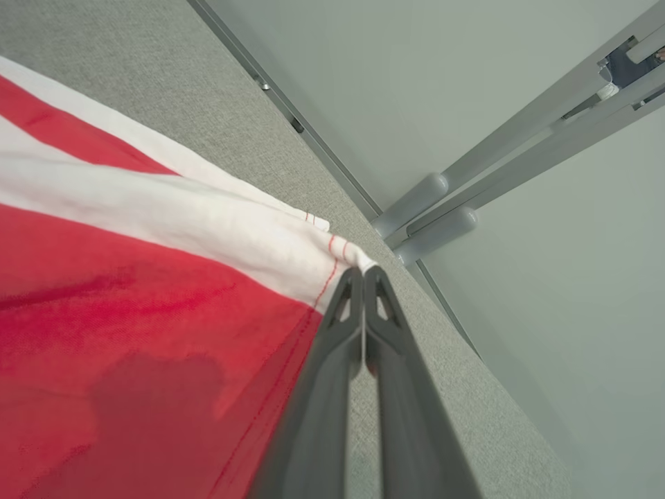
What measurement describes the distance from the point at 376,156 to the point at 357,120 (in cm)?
6.5

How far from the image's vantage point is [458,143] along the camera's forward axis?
0.467m

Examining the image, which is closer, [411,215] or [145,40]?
[145,40]

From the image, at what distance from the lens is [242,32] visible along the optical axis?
1.911 ft

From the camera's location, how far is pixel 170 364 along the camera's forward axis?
162 millimetres

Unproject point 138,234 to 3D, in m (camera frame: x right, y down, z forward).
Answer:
(-0.097, -0.007, 0.176)

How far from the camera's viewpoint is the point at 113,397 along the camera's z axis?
0.148 m

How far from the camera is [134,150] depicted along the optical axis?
190mm

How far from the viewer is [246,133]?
0.247m

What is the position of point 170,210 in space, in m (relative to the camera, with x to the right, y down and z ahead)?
(-0.081, -0.019, 0.175)

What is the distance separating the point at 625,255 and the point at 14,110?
575mm

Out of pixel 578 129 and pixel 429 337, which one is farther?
pixel 578 129

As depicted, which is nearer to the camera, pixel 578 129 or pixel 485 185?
pixel 578 129

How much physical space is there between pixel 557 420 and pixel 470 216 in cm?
43.2

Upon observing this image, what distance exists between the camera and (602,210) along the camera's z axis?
389mm

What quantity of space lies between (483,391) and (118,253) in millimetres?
273

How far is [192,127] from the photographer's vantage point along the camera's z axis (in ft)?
0.737
